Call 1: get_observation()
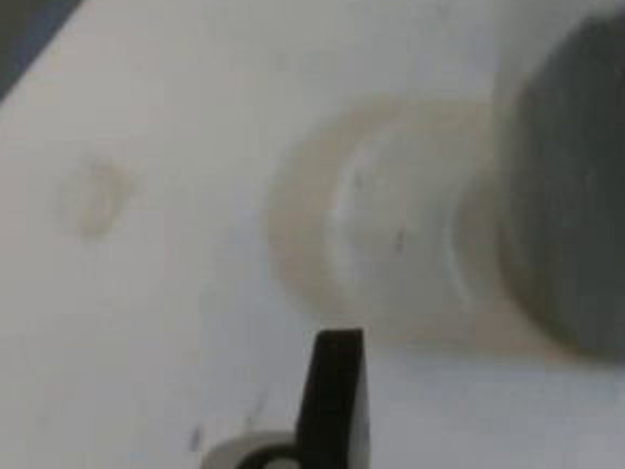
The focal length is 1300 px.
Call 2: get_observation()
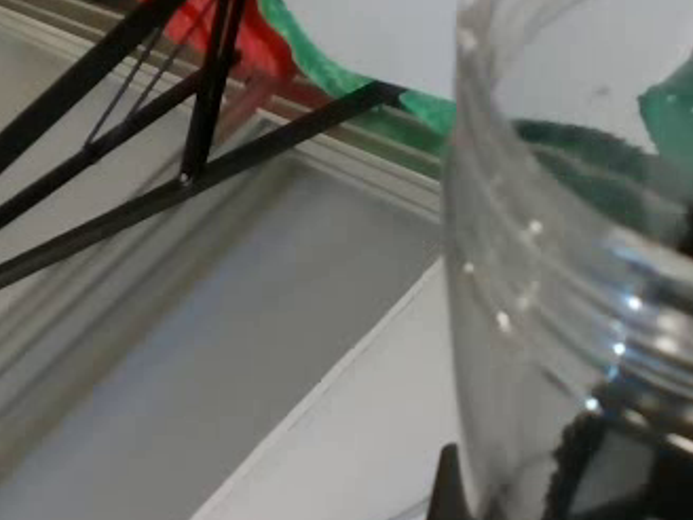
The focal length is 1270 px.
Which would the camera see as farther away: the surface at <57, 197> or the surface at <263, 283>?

the surface at <57, 197>

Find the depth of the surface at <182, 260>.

about 1146 millimetres

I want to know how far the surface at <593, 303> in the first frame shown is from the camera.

about 282 millimetres

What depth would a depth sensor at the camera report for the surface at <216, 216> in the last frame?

about 1165 millimetres

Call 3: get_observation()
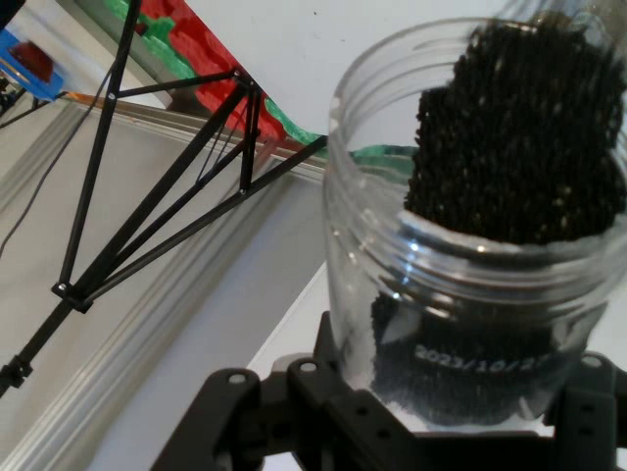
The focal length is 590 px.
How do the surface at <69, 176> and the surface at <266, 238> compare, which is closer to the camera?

the surface at <266, 238>

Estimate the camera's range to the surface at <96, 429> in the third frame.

about 1076 millimetres

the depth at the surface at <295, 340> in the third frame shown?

about 891 millimetres

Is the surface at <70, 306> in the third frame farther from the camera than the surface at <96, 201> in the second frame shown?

no

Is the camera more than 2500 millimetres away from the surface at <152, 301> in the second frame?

no

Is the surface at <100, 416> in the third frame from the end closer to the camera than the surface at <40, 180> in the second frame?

yes

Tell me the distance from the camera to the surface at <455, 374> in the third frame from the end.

about 304 millimetres

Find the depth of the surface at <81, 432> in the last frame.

about 1092 millimetres

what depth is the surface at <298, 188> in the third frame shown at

about 1153 millimetres

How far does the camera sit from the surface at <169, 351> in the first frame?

about 316 millimetres

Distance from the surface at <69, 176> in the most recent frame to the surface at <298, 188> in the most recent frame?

about 1056 millimetres

